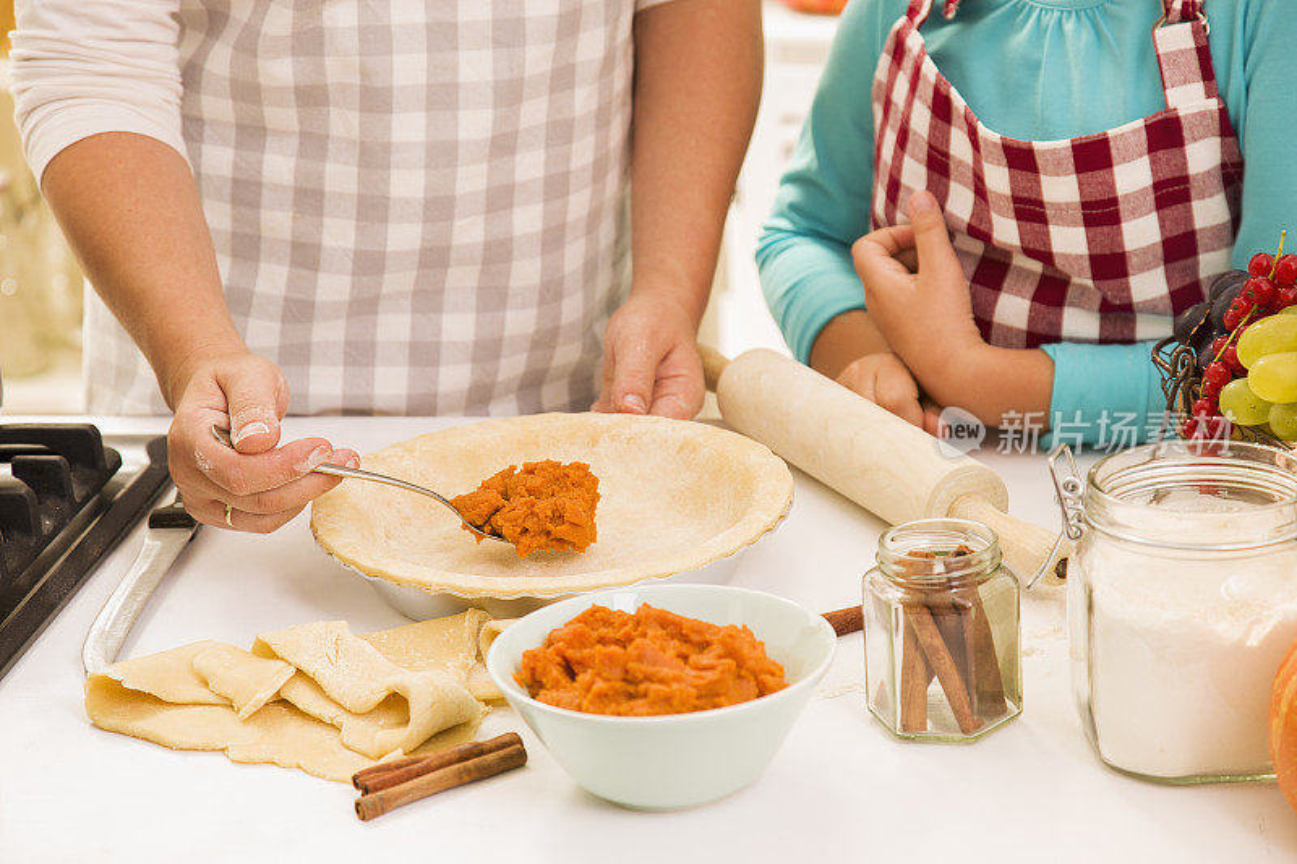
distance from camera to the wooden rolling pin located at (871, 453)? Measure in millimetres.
approx. 1117 mm
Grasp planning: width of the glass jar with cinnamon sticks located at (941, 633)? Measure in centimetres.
approx. 7.0 cm
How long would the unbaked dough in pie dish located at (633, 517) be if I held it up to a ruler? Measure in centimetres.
approx. 27.5 cm
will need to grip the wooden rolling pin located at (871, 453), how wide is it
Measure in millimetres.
approx. 54 mm
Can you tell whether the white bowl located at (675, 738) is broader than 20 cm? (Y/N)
N
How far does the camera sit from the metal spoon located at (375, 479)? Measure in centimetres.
approx. 103.4 cm
